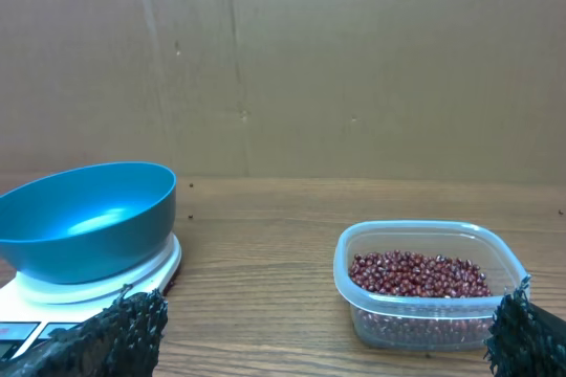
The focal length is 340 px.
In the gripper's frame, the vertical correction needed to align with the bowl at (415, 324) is 13.3 cm down.
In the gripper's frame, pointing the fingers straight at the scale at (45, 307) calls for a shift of 26.2 cm left and 15.6 cm down.
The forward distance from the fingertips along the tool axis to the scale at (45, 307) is 15.9 cm.
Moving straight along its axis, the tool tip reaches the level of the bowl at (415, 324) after 12.2 cm.
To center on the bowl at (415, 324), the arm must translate right.
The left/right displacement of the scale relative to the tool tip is 26.2 cm left.
